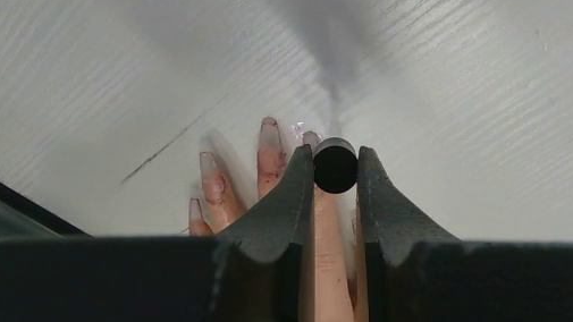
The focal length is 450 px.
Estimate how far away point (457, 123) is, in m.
0.187
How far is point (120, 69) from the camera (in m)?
0.172
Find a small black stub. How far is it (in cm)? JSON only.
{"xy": [335, 162], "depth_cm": 13.8}
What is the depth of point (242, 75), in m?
0.173
